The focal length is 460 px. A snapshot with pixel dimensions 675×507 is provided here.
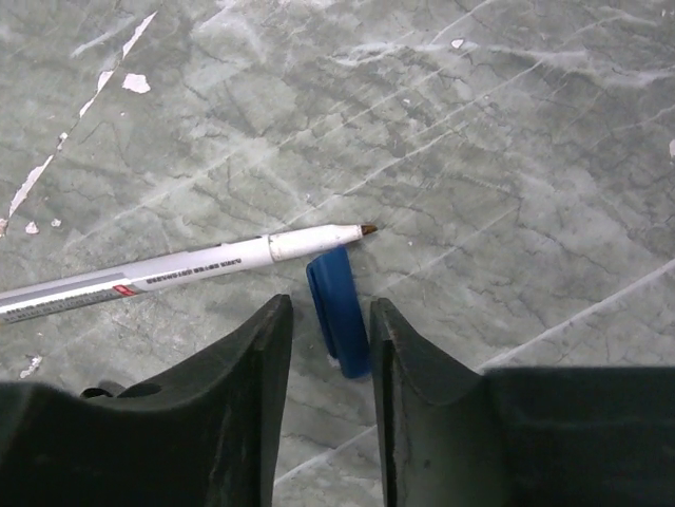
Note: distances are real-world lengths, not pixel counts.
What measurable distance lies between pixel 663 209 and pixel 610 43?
0.187 feet

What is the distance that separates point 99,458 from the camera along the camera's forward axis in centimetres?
4.7

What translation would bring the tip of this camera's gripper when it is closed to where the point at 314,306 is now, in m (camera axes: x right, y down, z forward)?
(-0.006, 0.000, 0.004)

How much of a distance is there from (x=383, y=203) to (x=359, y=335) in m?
0.044

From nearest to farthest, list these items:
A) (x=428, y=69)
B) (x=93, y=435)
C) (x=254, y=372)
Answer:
1. (x=93, y=435)
2. (x=254, y=372)
3. (x=428, y=69)

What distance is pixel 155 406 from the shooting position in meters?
0.062

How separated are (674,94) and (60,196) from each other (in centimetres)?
20.5

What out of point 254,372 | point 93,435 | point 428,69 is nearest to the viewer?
point 93,435

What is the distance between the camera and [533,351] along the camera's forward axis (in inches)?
6.00

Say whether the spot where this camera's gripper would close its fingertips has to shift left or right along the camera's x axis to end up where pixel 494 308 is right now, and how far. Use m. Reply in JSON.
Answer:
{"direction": "right", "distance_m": 0.054}

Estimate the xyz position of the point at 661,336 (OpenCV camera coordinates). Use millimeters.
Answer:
(110, 28, 151)

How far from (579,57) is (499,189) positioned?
5.0 cm

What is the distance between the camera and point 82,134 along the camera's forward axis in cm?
15.2

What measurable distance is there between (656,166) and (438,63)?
0.261 ft

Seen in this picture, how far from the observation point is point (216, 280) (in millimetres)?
154

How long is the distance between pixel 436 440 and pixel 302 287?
0.104 meters

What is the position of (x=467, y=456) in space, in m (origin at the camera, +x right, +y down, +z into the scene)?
(0.015, 0.023, 0.051)

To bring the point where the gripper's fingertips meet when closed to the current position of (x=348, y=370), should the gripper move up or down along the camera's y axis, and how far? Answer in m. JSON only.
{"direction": "down", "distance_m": 0.020}

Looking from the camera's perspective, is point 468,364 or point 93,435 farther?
point 468,364

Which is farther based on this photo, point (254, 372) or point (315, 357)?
point (315, 357)

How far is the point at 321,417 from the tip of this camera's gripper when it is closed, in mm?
39

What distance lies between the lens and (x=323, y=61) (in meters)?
0.148

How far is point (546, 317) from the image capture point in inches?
5.96

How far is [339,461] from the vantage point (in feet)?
0.516

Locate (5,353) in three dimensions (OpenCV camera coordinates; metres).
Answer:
(-0.114, 0.034, 0.158)

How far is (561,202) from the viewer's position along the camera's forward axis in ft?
0.487

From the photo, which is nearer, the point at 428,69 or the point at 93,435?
the point at 93,435
